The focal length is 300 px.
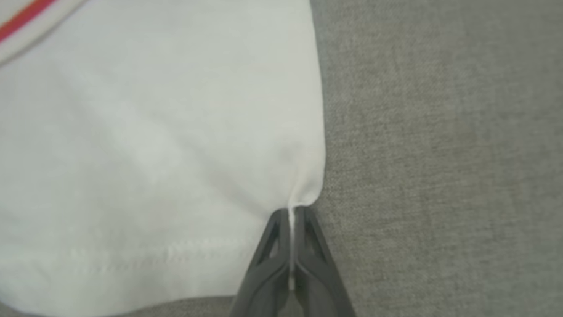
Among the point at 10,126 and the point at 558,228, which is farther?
the point at 10,126

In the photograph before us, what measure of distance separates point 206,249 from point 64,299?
0.166 ft

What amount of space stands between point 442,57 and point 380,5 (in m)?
0.025

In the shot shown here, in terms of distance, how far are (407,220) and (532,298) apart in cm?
4.3

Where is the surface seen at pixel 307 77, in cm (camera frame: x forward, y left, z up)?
(9.7, -0.8, 2.5)

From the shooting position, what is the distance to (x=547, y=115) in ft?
0.292

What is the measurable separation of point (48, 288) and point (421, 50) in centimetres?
14.1

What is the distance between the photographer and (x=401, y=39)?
0.096 meters

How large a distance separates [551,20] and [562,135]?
0.037 m

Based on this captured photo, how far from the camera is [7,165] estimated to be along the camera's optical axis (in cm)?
10.4

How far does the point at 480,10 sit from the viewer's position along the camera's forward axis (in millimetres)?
96

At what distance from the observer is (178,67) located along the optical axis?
4.02 inches

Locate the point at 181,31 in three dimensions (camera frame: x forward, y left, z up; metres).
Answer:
(0.104, 0.033, 0.042)

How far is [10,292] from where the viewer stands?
9.6cm

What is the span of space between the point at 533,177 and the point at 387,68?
0.055m

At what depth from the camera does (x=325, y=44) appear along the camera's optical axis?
0.323ft

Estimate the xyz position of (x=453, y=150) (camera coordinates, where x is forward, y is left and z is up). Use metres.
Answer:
(0.089, -0.051, 0.003)

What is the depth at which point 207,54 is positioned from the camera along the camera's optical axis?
102mm

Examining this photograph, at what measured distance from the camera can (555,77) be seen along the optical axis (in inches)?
3.56

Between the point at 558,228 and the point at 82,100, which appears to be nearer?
the point at 558,228
